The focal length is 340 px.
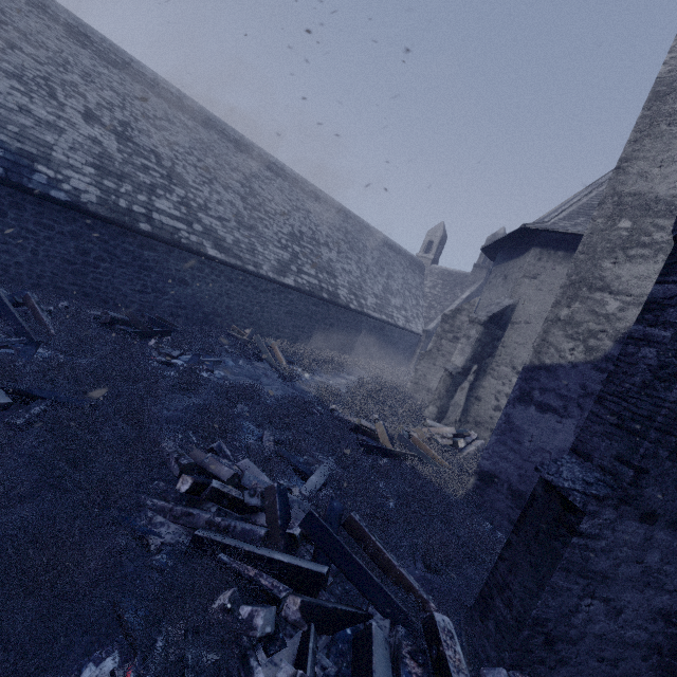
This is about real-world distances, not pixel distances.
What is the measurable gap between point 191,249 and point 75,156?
3.74m

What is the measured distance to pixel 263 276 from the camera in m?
13.3

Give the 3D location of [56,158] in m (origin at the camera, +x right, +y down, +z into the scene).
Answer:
(-7.54, -4.82, 9.05)

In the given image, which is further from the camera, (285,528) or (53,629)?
(285,528)

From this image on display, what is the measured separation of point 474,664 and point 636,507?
2.20 m

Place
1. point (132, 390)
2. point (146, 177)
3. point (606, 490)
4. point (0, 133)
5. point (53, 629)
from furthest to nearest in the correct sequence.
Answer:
1. point (146, 177)
2. point (0, 133)
3. point (132, 390)
4. point (606, 490)
5. point (53, 629)

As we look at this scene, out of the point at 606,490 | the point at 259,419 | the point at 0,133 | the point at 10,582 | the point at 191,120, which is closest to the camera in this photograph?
the point at 10,582

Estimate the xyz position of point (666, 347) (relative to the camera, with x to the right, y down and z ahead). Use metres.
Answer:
(2.91, 0.08, 3.00)

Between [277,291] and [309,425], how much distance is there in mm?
8118

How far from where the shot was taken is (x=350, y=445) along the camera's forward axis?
21.9 ft

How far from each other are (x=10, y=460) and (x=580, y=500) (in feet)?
18.4

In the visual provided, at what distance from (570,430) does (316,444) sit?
4624 mm

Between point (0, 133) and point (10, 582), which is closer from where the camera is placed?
point (10, 582)

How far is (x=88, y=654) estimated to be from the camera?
2.46 meters

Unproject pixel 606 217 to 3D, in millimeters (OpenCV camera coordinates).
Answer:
(4970, -2245, 6273)

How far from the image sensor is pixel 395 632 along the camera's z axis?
3.35 meters

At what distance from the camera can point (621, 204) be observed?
20.2 feet

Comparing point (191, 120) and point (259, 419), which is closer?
point (259, 419)

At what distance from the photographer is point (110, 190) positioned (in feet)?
32.3

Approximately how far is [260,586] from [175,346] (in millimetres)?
7466

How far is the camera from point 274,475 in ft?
17.0

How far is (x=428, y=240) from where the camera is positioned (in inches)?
1252

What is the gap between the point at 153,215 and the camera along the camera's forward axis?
10617 mm
